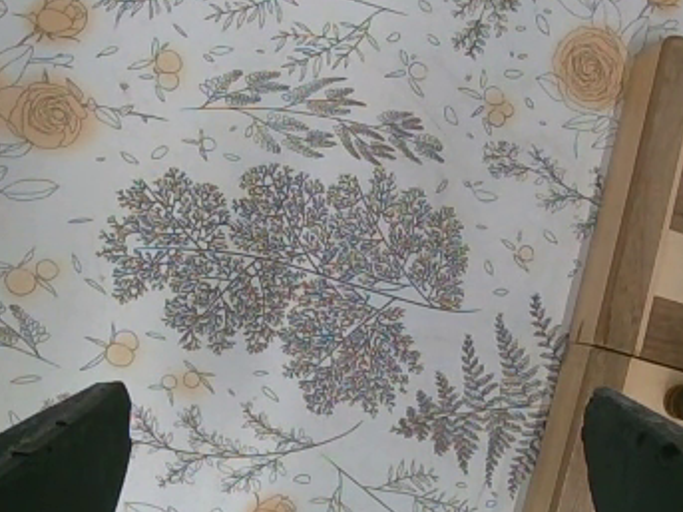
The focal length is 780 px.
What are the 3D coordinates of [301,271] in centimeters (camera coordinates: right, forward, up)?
(-1.7, 33.1, -0.7)

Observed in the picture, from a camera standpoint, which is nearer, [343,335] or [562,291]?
[343,335]

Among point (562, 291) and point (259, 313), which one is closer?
point (259, 313)

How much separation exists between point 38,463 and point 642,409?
0.306 ft

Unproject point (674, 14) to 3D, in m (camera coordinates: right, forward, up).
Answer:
(0.160, 0.374, 0.116)

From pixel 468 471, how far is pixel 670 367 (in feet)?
0.327

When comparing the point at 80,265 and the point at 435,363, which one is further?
the point at 435,363

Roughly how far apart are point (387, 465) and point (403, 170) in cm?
12.9

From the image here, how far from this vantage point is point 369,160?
1.113 ft

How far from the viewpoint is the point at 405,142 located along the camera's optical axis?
343 millimetres

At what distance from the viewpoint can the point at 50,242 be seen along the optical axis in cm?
31.1

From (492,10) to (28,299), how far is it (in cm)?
23.5

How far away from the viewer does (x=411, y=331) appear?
1.111ft

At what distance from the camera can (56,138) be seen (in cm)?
31.4

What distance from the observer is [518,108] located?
355mm

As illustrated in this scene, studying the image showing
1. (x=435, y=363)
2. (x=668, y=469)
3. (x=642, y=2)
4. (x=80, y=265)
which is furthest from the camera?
(x=642, y=2)

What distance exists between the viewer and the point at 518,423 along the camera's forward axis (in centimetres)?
34.6

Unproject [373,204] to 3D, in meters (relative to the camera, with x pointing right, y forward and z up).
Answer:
(0.014, 0.339, 0.022)

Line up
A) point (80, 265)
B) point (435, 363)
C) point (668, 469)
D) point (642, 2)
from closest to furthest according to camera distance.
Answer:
point (668, 469)
point (80, 265)
point (435, 363)
point (642, 2)

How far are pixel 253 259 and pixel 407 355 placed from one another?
3.08 inches

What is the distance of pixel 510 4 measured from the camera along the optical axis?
0.357 metres

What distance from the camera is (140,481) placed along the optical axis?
1.024 feet

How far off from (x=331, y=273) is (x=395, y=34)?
109 mm
